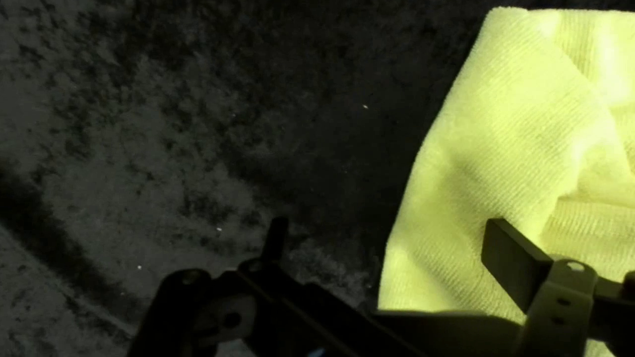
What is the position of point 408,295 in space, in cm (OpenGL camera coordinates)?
(4.4, -5.7, -18.0)

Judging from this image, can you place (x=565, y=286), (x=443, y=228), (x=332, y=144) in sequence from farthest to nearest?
1. (x=332, y=144)
2. (x=443, y=228)
3. (x=565, y=286)

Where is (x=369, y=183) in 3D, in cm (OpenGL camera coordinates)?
(2.6, -0.1, -19.3)

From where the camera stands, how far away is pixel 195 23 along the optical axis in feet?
0.595

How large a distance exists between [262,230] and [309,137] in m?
0.059

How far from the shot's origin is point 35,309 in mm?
231

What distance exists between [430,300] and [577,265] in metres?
0.073

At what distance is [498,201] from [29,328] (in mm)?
289

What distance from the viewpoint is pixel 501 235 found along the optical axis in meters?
0.145

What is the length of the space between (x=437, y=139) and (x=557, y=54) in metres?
0.056

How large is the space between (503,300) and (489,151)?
6.5 centimetres

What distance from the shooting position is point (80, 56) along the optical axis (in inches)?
7.49

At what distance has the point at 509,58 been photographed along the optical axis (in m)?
0.149

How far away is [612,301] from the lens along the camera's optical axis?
10.9cm

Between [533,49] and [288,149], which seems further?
[288,149]

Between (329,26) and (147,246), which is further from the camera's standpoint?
(147,246)

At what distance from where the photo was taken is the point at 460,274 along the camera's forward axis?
166 mm

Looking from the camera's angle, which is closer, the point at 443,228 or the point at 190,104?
the point at 443,228

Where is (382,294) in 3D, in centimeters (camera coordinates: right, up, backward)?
(3.3, -5.9, -18.9)

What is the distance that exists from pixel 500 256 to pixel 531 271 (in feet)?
0.064

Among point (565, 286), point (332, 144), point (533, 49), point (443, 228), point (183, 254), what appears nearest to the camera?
point (565, 286)

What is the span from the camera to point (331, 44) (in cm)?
17.8

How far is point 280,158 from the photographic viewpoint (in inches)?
7.64
